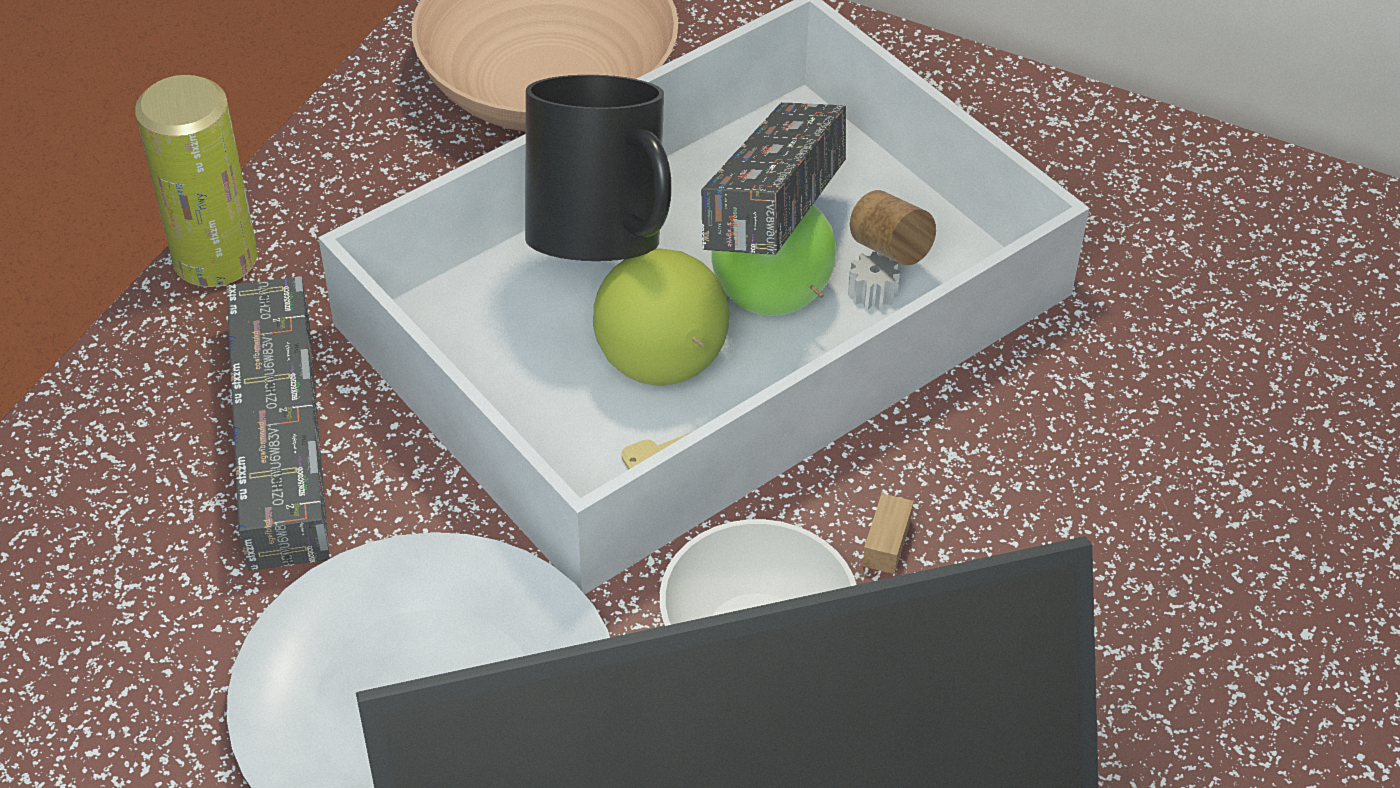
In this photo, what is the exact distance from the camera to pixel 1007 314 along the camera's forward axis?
1307mm

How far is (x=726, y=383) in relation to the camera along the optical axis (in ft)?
4.232

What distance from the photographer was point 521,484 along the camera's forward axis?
1183 millimetres

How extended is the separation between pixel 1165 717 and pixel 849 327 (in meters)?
0.319

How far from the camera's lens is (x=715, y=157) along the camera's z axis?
4.663 ft

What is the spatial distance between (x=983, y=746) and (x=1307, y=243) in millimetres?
528

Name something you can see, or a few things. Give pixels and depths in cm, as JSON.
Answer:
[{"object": "can", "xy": [197, 179], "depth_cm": 126.9}, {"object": "box", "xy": [275, 425], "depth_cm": 121.8}]

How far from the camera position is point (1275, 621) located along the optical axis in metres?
1.183

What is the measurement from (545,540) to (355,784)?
0.176 meters

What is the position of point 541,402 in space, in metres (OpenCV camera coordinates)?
(-0.094, 0.005, 1.278)

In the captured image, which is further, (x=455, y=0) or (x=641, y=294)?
(x=455, y=0)

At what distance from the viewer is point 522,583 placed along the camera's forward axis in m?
1.179

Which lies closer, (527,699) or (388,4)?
(527,699)

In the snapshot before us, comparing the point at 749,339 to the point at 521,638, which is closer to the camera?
the point at 521,638

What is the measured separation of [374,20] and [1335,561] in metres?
1.869

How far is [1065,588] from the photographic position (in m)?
0.975

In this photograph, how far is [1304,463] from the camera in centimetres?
125.8

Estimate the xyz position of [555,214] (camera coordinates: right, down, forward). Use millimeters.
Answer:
(-83, -103, 1232)
